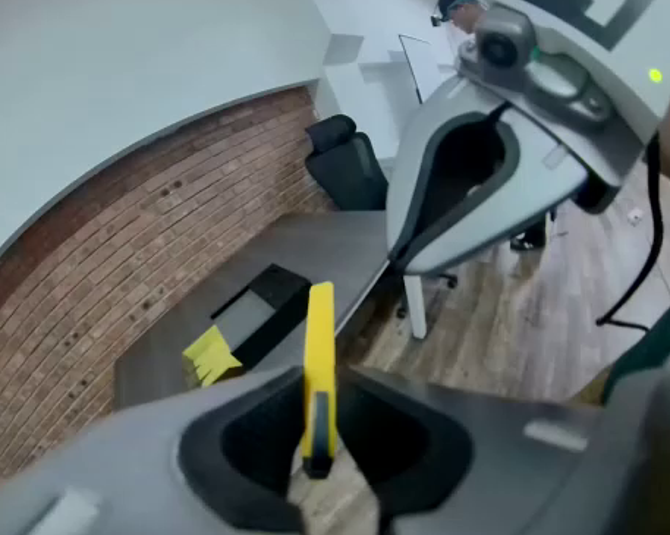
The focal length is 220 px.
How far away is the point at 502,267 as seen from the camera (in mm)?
1293

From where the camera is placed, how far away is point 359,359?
3.888ft

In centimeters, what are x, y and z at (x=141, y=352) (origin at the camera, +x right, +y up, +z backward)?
(-75.1, -35.1, -65.6)

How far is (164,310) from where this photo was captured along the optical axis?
0.836 m

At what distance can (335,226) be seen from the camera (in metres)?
0.890

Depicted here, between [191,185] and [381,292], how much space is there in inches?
50.51

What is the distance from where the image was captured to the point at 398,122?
75.93 inches

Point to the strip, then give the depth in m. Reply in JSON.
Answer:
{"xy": [318, 362], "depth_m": 0.122}

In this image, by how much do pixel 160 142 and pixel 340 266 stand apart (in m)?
0.920

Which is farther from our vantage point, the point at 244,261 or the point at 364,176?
the point at 364,176

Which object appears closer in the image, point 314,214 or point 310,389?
point 310,389

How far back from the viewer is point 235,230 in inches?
40.94

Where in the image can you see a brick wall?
[50,327]

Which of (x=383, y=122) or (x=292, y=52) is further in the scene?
(x=383, y=122)

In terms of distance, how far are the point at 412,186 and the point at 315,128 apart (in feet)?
3.881

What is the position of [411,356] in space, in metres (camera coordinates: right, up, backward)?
(0.398, -0.460, -1.098)

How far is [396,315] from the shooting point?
132.2 centimetres

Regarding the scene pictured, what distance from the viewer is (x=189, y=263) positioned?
897 mm

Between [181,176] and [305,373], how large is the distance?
1.051 m
